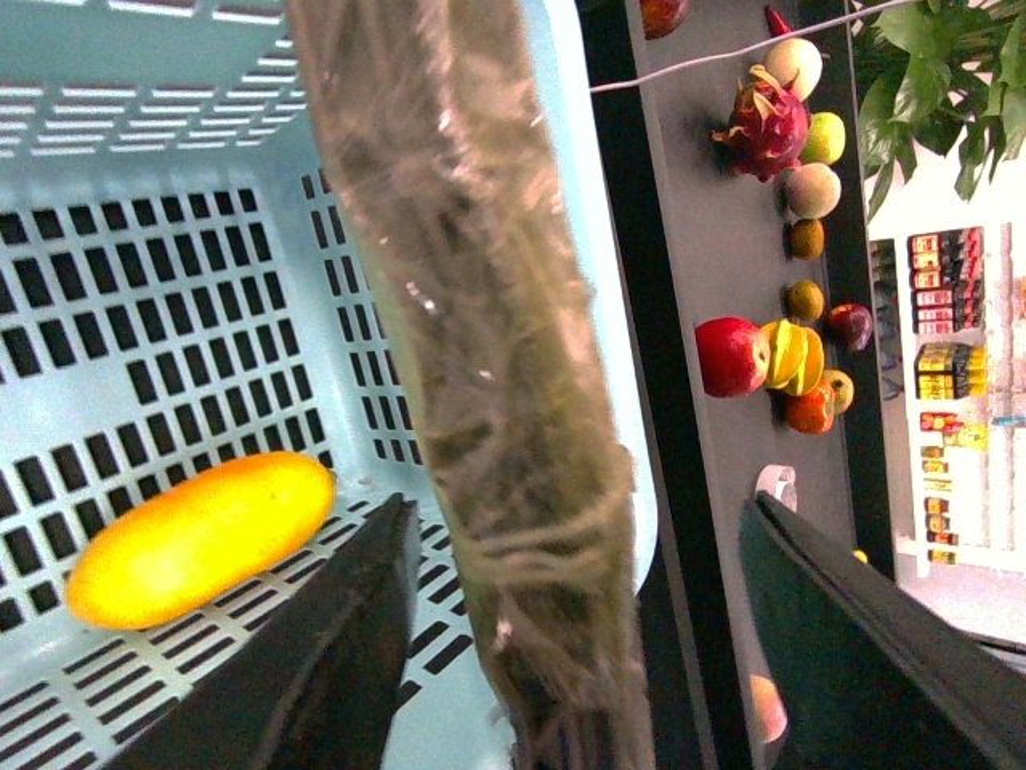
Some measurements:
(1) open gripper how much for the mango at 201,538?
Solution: 0.056 m
